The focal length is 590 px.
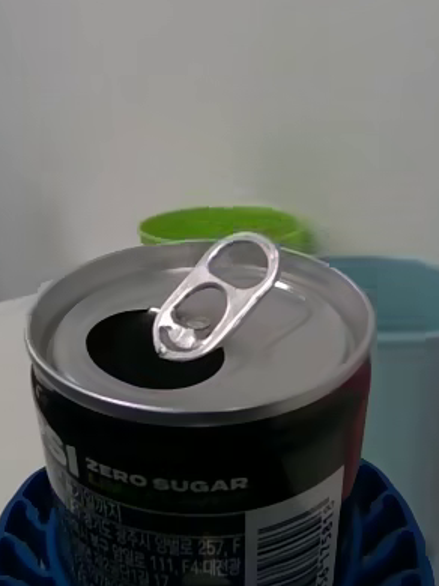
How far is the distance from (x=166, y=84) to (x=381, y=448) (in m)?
0.550

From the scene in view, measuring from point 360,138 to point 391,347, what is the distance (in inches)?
10.67

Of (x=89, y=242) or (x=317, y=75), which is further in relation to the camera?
(x=89, y=242)

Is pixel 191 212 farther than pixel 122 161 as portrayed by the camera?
No

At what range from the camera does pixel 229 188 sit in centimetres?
68.9

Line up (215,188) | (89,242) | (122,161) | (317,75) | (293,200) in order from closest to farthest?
(317,75) → (293,200) → (215,188) → (122,161) → (89,242)

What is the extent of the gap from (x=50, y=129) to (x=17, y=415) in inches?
22.62

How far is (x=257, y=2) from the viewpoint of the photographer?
58.3 centimetres

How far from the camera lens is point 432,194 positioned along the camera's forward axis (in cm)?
48.7

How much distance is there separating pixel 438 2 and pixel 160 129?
0.413 meters

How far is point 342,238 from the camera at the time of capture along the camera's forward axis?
57.3cm

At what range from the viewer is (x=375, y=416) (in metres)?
0.339

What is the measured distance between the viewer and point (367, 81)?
50.8cm

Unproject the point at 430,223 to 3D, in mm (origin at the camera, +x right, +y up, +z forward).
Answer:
(175, 58, 493)

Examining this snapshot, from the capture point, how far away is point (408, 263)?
0.455 metres

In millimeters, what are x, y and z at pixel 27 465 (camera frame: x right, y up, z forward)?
(-189, -169, 582)

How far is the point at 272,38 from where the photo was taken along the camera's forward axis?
0.579 metres
